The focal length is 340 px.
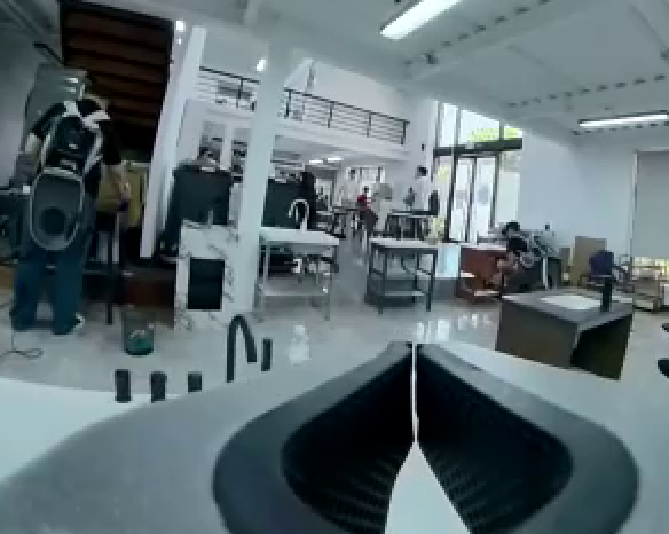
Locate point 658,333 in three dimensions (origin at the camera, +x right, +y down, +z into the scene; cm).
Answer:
(381.9, 106.9, 318.1)

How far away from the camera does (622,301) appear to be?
1.721 meters

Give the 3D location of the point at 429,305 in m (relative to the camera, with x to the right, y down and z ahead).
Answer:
(1.072, 0.473, 3.948)

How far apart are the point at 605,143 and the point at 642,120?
1165 millimetres

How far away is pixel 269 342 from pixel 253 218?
2.307 m

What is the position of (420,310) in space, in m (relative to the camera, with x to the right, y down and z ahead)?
(0.954, 0.516, 3.917)

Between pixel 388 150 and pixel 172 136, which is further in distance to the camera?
pixel 388 150

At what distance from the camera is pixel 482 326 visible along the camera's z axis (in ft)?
11.581

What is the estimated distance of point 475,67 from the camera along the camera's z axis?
124.86 inches

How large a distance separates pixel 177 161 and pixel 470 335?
348.2cm

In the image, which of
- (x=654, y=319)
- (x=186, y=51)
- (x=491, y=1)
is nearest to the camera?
(x=491, y=1)

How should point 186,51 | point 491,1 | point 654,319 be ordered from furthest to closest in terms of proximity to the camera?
point 654,319, point 186,51, point 491,1

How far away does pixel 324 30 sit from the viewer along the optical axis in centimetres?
297.3

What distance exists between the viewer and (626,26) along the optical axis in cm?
171.0

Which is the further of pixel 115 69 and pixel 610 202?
pixel 610 202

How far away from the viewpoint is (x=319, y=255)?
12.857ft

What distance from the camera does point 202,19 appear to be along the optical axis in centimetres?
263.1

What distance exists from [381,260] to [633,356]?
281.6 centimetres

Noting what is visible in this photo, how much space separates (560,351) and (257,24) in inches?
137.85

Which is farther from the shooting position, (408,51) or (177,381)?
(408,51)

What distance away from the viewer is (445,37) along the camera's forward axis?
2699mm

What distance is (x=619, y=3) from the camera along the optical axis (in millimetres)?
1329

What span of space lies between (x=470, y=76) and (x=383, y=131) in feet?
4.473
